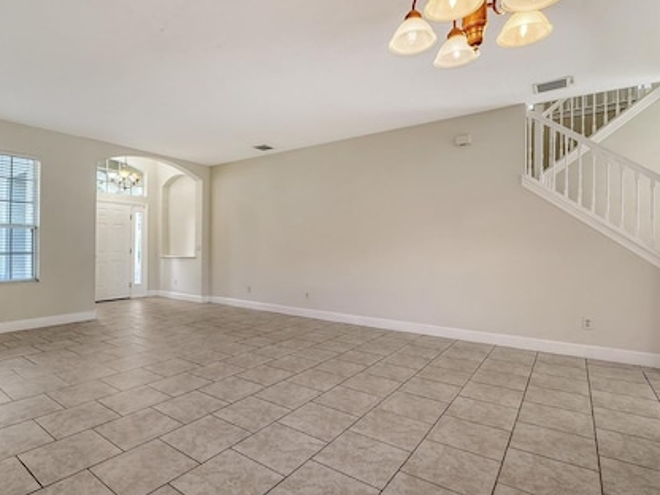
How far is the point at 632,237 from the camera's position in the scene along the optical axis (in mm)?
4073

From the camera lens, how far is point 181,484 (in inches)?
65.4

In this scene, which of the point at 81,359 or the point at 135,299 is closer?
the point at 81,359

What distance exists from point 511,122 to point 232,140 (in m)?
3.80

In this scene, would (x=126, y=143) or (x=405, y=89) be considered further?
(x=126, y=143)

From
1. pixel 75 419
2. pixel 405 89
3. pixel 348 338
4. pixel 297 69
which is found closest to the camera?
pixel 75 419

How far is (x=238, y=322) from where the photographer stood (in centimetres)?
532

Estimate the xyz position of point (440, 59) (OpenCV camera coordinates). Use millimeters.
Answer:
(664, -1187, 2345)

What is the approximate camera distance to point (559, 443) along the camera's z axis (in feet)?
7.73

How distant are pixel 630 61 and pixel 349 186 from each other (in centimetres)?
320

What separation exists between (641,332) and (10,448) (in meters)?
5.34

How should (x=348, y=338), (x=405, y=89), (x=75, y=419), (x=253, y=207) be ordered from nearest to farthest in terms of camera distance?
(x=75, y=419) < (x=405, y=89) < (x=348, y=338) < (x=253, y=207)

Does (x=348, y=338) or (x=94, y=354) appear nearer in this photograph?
(x=94, y=354)

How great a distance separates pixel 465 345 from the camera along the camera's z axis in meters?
4.53

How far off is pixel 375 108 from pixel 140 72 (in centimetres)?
264

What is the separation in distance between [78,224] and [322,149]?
4.03 meters

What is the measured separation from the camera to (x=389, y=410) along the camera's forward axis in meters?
2.64

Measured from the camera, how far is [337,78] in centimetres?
354

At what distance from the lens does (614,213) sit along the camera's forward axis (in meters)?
5.19

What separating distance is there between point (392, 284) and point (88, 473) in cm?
418

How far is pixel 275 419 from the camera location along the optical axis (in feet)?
7.83

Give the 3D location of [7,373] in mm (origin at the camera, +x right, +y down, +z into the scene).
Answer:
(-2953, 1152, 2859)

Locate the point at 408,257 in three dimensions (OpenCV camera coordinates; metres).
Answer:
(1.02, 0.14, 5.13)
